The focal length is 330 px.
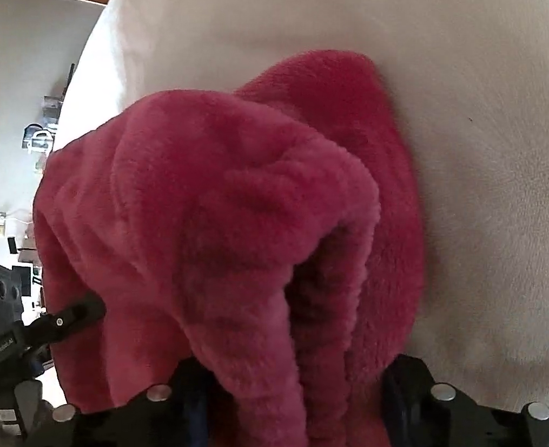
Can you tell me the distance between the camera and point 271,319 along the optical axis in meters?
0.077

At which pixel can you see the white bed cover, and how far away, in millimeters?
[546,135], 87 millimeters

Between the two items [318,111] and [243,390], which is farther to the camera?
[318,111]

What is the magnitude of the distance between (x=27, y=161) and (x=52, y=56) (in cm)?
118.6

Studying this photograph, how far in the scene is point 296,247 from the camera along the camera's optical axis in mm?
76

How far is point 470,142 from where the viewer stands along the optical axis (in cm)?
10.9

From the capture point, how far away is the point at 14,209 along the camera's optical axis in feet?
6.392

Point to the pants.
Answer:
(221,195)

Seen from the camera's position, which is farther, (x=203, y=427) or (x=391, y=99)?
(x=391, y=99)

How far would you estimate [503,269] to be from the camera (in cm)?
9.9

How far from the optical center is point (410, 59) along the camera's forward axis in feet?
0.408

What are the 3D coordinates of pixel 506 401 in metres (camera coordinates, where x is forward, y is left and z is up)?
(0.092, -0.088, -0.067)

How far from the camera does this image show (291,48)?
176 mm

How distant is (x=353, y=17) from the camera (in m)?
0.146

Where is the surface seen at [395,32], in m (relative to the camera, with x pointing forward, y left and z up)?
(0.130, -0.054, 0.089)

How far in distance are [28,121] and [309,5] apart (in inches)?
118.60

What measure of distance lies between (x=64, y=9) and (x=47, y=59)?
78.4 centimetres

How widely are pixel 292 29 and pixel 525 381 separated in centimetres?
21.3
